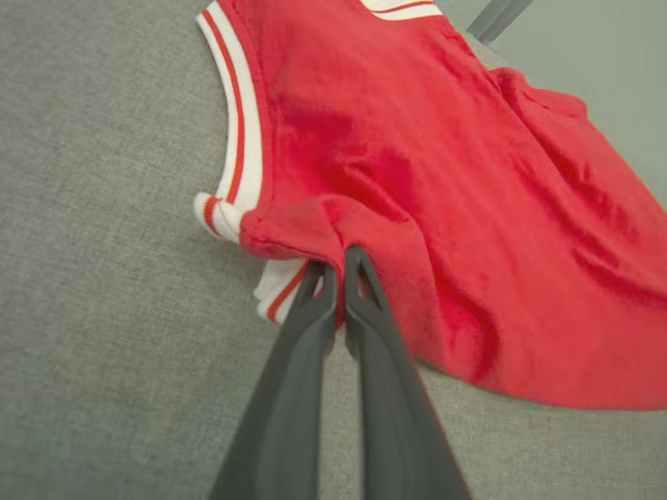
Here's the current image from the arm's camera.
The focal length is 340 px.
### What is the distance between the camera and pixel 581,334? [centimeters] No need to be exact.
approximately 21 cm

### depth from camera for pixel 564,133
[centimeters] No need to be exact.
approximately 28 cm

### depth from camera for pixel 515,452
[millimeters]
approximately 172 mm

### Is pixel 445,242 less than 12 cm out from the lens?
no

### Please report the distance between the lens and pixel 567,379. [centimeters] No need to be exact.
approximately 20 cm

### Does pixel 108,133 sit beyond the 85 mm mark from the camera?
yes

